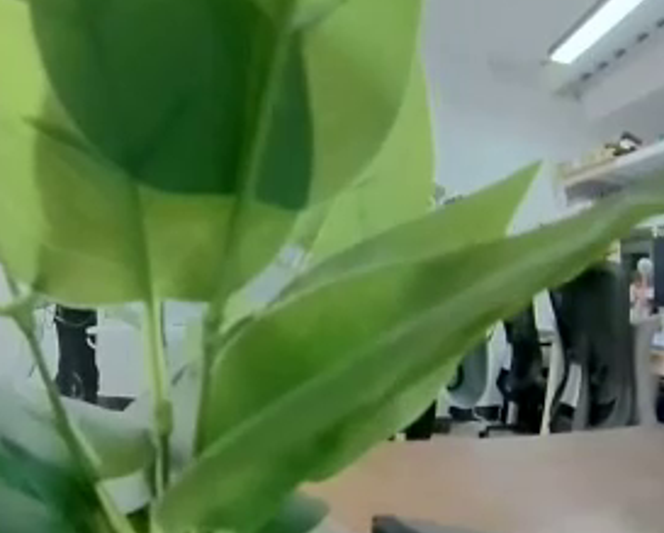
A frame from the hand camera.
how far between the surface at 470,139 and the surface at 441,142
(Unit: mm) Approx. 357 millimetres.
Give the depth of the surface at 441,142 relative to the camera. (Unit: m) Approx. 2.864 metres.
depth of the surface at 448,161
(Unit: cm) Approx. 287.1 centimetres.
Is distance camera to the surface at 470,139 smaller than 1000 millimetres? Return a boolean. False
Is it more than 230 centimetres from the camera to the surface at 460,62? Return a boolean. True
